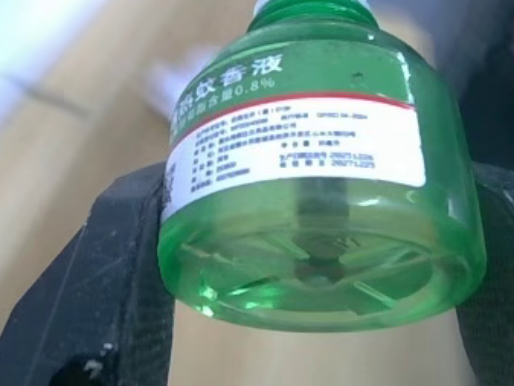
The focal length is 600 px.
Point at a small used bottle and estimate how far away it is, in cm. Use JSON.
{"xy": [322, 214], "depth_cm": 6.3}
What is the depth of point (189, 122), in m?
0.079
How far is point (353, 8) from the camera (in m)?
0.093
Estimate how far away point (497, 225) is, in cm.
7.3
